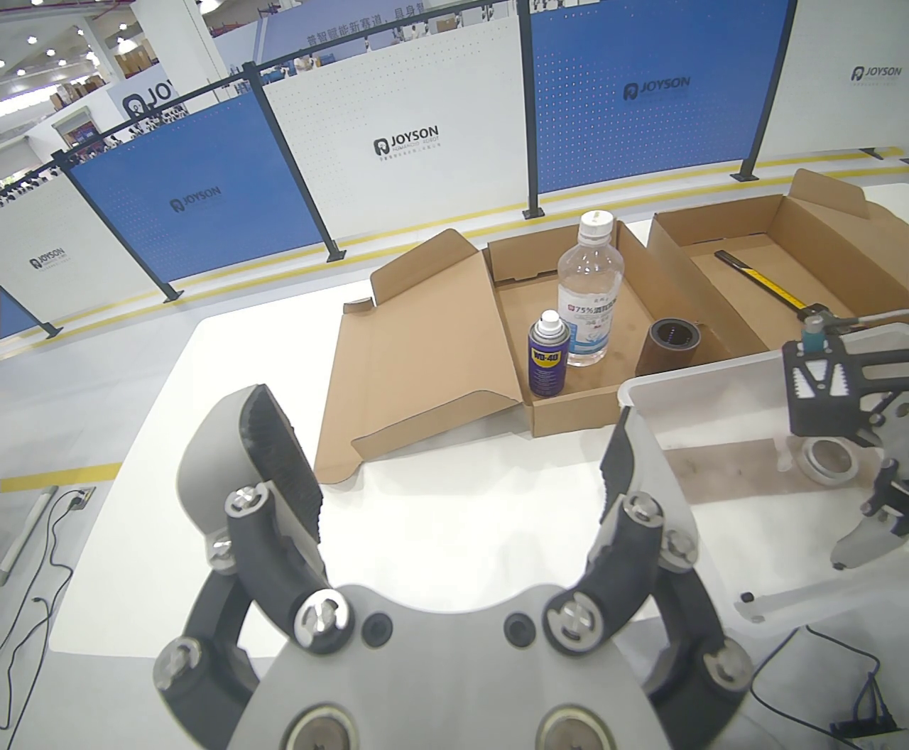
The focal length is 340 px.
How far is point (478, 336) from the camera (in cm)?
43.1
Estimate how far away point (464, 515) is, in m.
0.35
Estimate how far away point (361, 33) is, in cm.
170.2
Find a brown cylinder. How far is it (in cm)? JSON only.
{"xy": [670, 344], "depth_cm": 37.3}
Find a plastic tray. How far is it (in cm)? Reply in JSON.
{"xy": [768, 547], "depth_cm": 28.0}
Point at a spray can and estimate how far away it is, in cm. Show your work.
Location: (547, 342)
Edge pixels: (528, 353), (567, 353)
Apparent span = 567 − 528 = 39 px
Actual span ≈ 4.1 cm
Depth = focal length × actual span / apparent span = 340 × 4.1 / 39 = 35.7 cm
